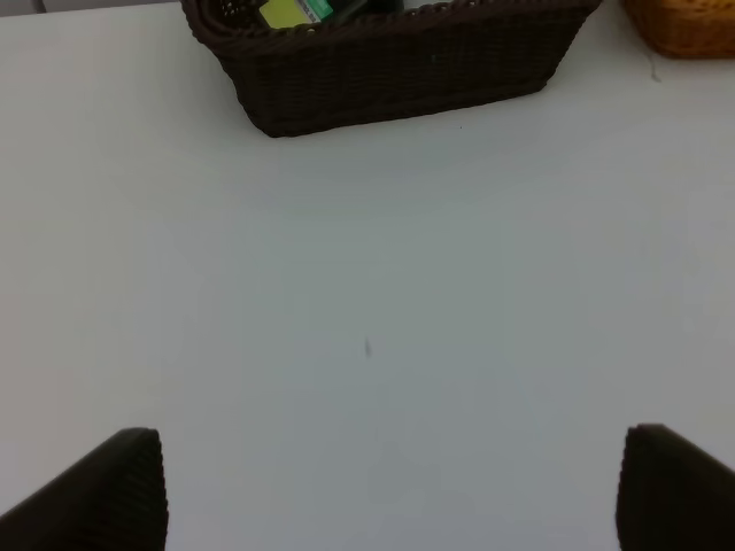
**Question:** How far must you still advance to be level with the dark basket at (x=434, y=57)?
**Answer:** 40.9 cm.

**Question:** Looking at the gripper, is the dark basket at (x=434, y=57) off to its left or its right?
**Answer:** Right.

